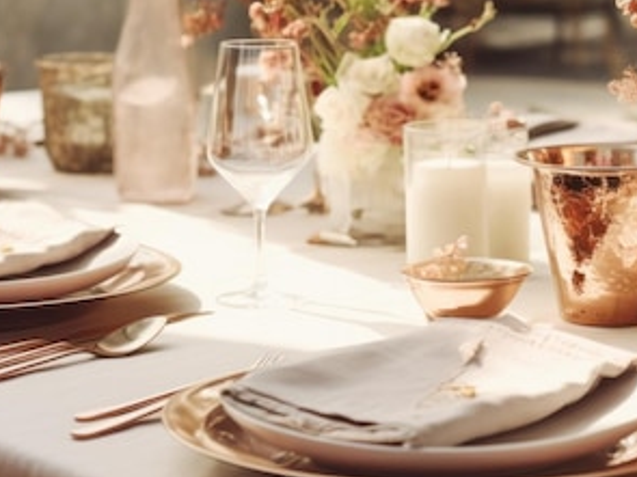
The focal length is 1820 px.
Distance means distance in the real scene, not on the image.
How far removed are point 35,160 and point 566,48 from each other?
12078 millimetres

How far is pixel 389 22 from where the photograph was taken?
1904 mm

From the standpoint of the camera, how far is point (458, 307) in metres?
1.49

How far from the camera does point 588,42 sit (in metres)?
14.4

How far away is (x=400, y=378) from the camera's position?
3.81 feet

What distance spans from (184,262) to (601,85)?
11757 mm

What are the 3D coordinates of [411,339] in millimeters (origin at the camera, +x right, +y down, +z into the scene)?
(63, 69, 1228)

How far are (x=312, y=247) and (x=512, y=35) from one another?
42.1 feet

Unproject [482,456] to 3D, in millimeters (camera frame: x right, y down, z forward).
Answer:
(93, 124, 1029)

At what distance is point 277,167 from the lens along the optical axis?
1634mm

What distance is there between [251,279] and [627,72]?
438 mm

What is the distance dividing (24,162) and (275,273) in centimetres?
85

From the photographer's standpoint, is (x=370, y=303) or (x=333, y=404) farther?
(x=370, y=303)

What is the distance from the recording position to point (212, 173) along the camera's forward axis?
2.43m

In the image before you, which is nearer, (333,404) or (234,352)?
(333,404)

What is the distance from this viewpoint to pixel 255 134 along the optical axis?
1.64 meters

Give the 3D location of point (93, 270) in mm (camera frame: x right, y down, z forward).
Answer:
(-192, 28, 1577)

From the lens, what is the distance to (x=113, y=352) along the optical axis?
1428 millimetres

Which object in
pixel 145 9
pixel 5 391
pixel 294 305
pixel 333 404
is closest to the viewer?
pixel 333 404

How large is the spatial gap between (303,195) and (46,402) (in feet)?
3.19

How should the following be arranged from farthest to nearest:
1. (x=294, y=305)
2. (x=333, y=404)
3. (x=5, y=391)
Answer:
(x=294, y=305) > (x=5, y=391) > (x=333, y=404)

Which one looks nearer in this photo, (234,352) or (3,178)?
(234,352)

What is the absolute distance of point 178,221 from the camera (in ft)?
6.80
